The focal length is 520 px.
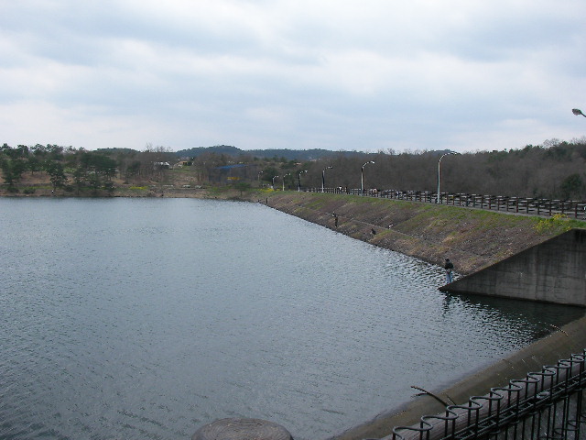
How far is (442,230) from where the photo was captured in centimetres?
5412

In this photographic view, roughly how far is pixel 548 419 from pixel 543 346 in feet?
33.0

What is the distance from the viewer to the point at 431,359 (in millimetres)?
22531

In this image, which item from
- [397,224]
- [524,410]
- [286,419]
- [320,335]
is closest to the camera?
[524,410]

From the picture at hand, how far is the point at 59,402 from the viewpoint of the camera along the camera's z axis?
18.1 meters

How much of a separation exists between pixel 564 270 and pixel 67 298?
30565mm

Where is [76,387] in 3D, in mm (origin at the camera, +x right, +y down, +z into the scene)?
(-7995, 6169, 19344)

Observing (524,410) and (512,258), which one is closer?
(524,410)

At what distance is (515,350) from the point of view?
76.9 feet

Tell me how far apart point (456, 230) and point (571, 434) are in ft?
129

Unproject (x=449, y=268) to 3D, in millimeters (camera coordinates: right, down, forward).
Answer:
(10541, 3246, 35375)

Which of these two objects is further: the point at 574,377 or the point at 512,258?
the point at 512,258

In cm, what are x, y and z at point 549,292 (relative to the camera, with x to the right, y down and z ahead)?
(1557, 441, 3177)

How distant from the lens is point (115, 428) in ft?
53.3

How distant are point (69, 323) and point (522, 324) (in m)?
23.8

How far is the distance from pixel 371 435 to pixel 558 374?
17.7ft

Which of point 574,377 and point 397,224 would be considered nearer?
point 574,377

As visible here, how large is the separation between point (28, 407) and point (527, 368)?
56.9ft

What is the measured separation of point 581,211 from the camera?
137ft

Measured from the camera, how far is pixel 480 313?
30.4m

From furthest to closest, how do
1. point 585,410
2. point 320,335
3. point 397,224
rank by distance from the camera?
point 397,224 → point 320,335 → point 585,410

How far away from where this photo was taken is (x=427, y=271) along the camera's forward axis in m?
43.1

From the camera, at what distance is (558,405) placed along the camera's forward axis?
13625 millimetres
